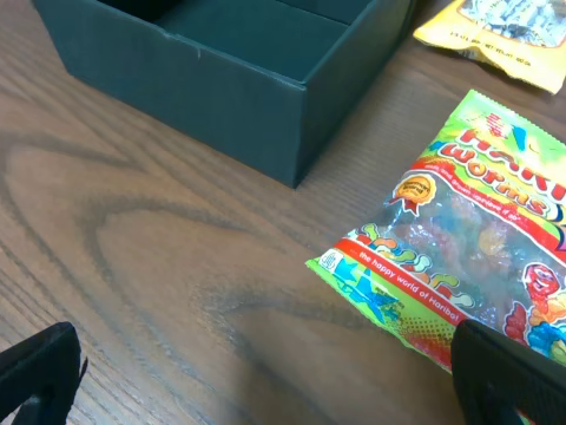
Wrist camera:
[INFO] closer to camera (the surface at x=185, y=113 vs the surface at x=400, y=350): The surface at x=400, y=350.
[INFO] Euclidean the surface at x=550, y=185–the surface at x=400, y=350: 136 millimetres.
[INFO] the surface at x=550, y=185 z distance from camera: 234 millimetres.
[INFO] the surface at x=533, y=300 z distance from camera: 195 millimetres.
[INFO] the surface at x=442, y=77 z distance from camera: 308 millimetres.
[INFO] lens-to-surface at x=548, y=18 distance: 308 millimetres.
[INFO] the surface at x=467, y=268 depth (from camera): 199 millimetres.
